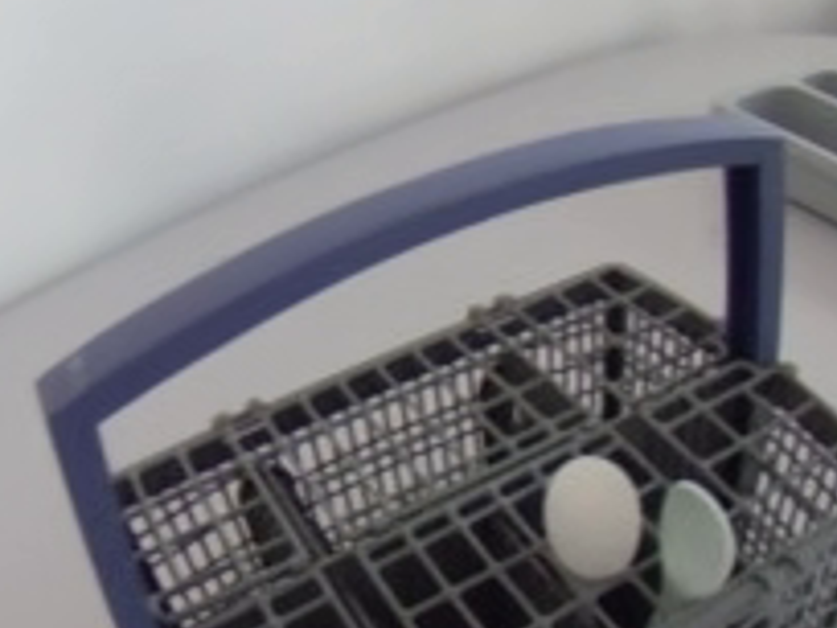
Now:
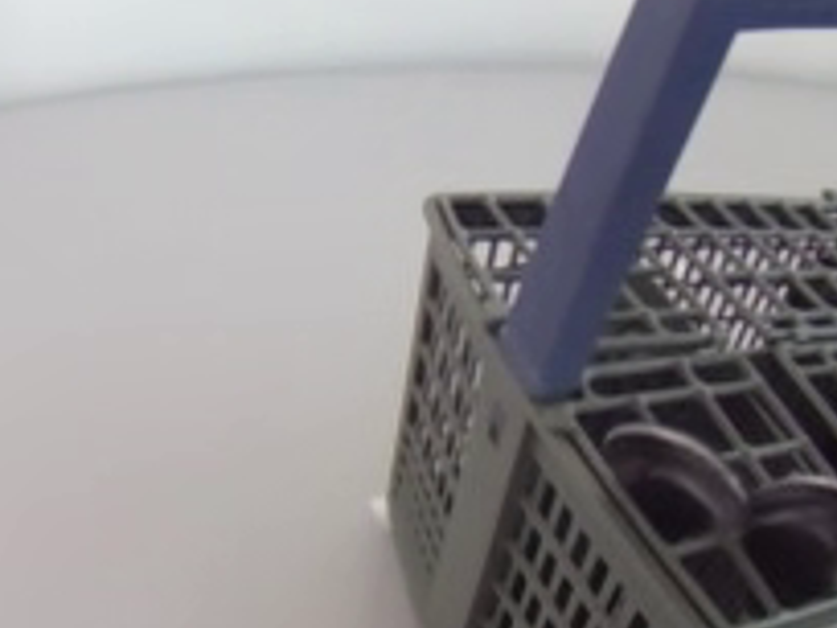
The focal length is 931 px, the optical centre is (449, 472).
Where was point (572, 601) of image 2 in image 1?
out of view
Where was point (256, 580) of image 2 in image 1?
out of view
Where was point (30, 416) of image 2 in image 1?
out of view
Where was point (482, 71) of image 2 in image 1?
[254, 190]
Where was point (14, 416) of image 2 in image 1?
out of view
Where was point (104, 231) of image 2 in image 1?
out of view
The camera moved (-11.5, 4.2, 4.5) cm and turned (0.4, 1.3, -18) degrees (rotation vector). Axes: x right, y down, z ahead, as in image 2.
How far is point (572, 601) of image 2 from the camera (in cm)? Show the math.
Same point in image 1: out of view, so can't triangulate
Depth ~ 19.2 cm
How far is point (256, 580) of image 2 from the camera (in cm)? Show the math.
Same point in image 1: out of view, so can't triangulate
Depth ~ 29.0 cm
